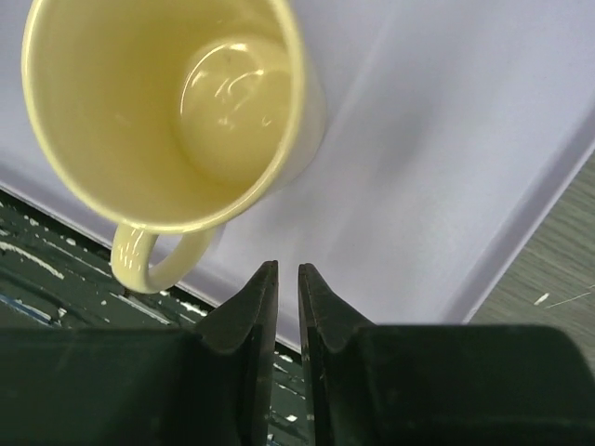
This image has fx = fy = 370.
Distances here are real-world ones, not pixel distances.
What is the Euclidean distance between the spot at pixel (260,225) and the spot at pixel (258,27)?
=> 3.8 inches or so.
What's the 3D distance the spot at pixel (36,150) to the spot at pixel (449,377)?
=> Estimated: 9.7 inches.
Could you estimate how far the spot at pixel (36,150) is from the camera?
=> The camera is 8.2 inches from the spot at pixel (36,150).
the spot at pixel (125,34) vs the spot at pixel (258,27), which is further away
=> The spot at pixel (258,27) is farther.
How far into the scene is the spot at pixel (449,377), counting from the camera?
=> About 1.2 inches.
From this vantage point, how far off is the spot at pixel (234,269)?
=> Estimated at 8.1 inches.
What's the camera's distance to the spot at pixel (260,225)?
=> Estimated at 7.8 inches.
